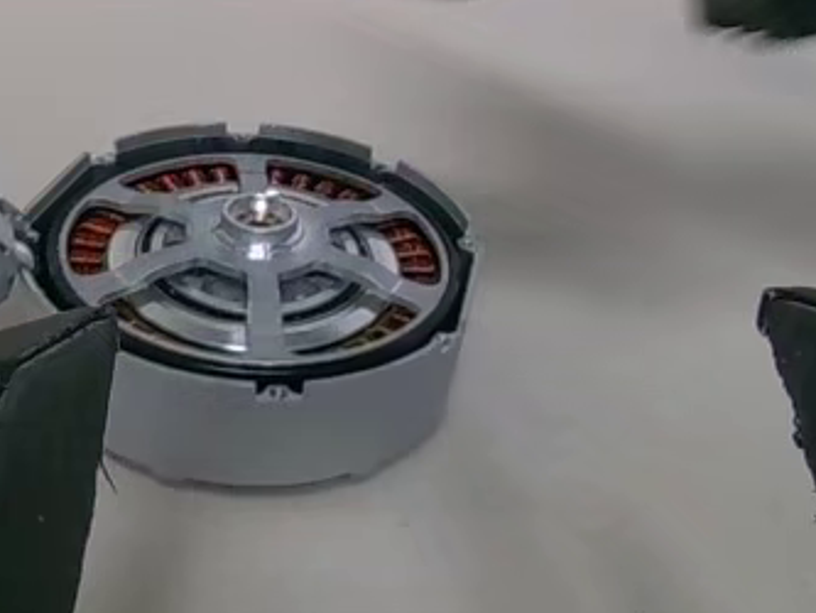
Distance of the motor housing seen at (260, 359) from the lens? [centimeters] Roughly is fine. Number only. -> 15
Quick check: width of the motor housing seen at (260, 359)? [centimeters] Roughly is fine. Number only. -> 7
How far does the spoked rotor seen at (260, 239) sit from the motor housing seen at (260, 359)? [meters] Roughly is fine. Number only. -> 0.03
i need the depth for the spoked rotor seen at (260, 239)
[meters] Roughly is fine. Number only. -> 0.17
